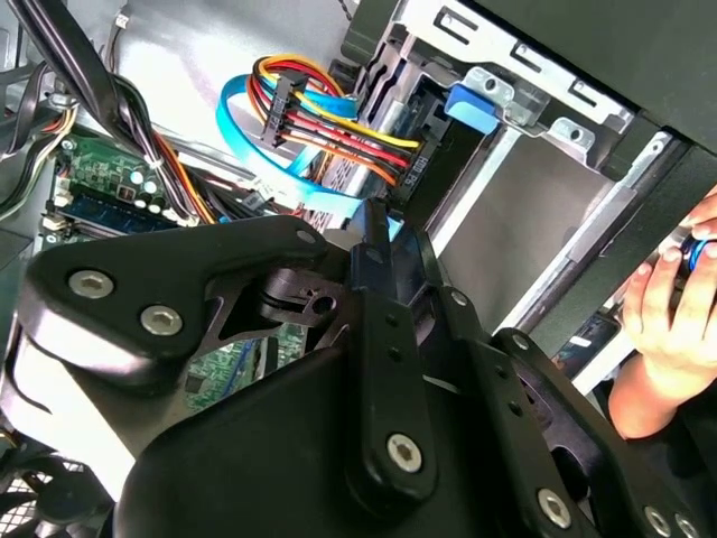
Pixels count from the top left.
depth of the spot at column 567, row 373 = 43.4 cm
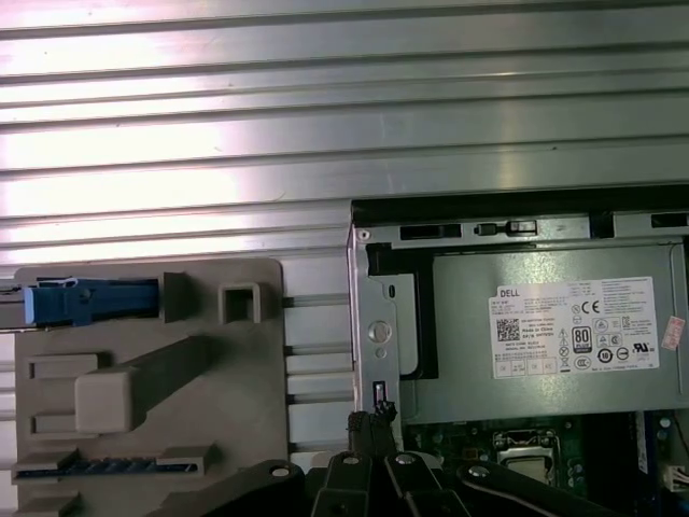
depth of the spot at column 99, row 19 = 35.6 cm
